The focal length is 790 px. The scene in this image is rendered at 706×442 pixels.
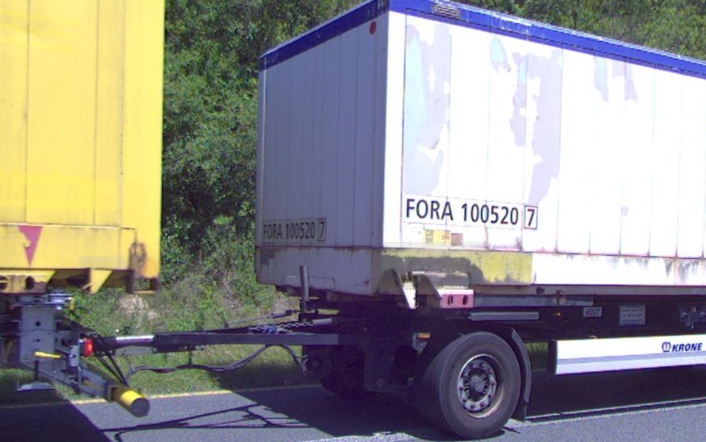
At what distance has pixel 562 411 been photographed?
704 centimetres

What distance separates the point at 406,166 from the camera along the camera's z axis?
7.68 m

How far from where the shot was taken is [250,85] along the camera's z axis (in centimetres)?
560

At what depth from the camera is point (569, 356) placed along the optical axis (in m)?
7.12

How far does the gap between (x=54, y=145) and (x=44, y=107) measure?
226 millimetres

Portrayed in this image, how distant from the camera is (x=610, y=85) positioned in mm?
7276

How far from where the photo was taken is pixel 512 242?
668 cm

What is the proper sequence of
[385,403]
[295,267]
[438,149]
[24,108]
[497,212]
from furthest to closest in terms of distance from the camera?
[385,403], [438,149], [497,212], [295,267], [24,108]

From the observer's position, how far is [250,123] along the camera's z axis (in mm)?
5618

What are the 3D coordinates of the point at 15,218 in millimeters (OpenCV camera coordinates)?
(-2024, -5, 4825)

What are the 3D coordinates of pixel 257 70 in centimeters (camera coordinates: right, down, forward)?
(-66, -100, 559)

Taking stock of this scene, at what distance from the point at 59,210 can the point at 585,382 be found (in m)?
4.82

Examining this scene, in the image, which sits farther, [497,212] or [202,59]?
[497,212]

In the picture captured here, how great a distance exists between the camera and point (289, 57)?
572cm

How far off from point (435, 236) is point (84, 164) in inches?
130

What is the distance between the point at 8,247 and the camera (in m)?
4.81

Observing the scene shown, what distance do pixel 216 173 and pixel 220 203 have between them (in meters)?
0.20

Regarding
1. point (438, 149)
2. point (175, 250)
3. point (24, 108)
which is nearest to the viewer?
point (24, 108)

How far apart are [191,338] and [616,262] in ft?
13.1

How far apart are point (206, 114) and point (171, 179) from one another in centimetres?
49

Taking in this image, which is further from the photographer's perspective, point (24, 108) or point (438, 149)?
point (438, 149)

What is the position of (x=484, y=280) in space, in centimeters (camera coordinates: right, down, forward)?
(110, 48, 657)

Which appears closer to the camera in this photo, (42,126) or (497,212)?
(42,126)
